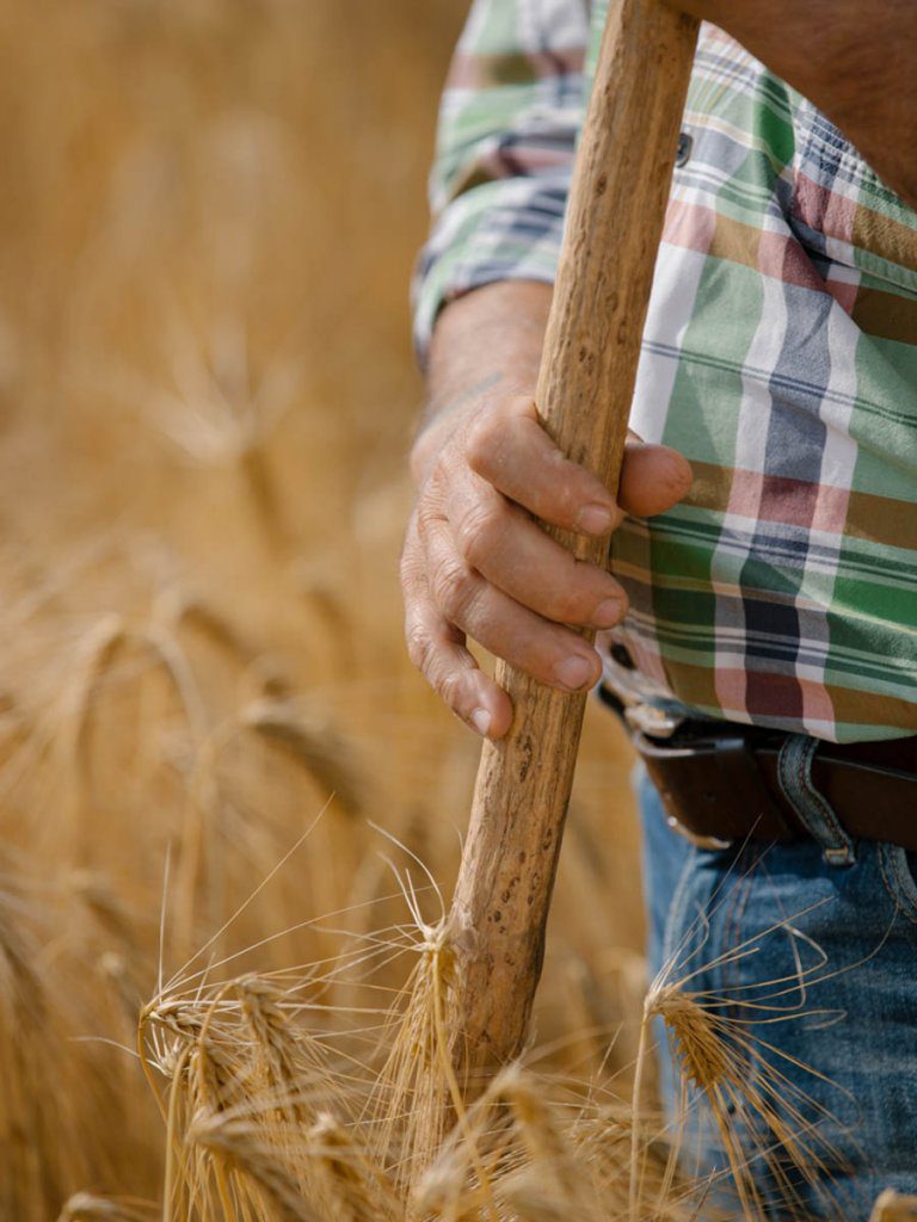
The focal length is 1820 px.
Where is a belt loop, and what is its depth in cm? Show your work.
Location: (812, 800)
Endpoints: (785, 740), (842, 864)
Size in the image = √((842 - 785)² + (864 - 740)²) = 136 px
Actual size ≈ 5.0 cm
Distance = focal length × actual size / size in the image = 1820 × 5.0 / 136 = 66.9 cm
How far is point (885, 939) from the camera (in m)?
0.661
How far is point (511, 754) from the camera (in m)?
0.608
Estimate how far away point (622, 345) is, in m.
0.584
